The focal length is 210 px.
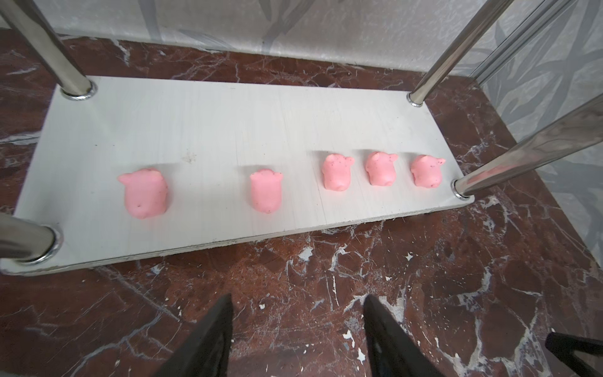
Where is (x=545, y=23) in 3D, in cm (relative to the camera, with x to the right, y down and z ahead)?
(55.2, -34.6, 47.7)

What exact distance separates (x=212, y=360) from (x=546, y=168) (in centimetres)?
73.6

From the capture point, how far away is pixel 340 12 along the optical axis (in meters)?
0.417

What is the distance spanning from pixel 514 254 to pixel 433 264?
172 mm

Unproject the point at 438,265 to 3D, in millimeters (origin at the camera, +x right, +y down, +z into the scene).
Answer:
(208, 110, 318)

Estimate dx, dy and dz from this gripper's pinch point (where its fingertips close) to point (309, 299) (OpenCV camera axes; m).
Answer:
(0.012, 0.077, 0.164)

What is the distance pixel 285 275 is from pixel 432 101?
0.486m

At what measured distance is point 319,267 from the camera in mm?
277

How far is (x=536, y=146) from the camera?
0.219m

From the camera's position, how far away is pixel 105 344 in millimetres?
202

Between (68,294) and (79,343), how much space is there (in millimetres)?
46

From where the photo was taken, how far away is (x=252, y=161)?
24.3 centimetres

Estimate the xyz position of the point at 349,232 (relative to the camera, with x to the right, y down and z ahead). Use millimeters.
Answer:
(70, 61, 306)

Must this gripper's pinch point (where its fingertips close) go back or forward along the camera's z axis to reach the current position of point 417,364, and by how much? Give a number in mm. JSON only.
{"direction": "back", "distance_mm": 35}

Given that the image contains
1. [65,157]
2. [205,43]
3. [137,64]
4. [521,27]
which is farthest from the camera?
[521,27]

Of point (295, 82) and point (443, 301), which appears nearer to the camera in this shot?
point (443, 301)

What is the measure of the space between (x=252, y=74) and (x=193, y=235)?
0.306 metres

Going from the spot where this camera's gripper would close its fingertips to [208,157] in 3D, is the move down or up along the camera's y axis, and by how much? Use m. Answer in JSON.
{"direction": "up", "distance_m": 0.082}

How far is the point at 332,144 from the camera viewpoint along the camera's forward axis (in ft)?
0.924

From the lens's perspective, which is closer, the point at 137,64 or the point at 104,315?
the point at 104,315

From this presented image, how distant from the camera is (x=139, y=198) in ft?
0.579

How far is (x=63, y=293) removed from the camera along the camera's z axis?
0.688 feet

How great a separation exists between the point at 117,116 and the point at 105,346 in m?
0.216

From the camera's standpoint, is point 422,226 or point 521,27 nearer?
point 422,226

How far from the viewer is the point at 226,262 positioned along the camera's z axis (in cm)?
25.5

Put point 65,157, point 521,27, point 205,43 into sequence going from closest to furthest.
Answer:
point 65,157 < point 205,43 < point 521,27

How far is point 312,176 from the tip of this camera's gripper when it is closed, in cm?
17.3
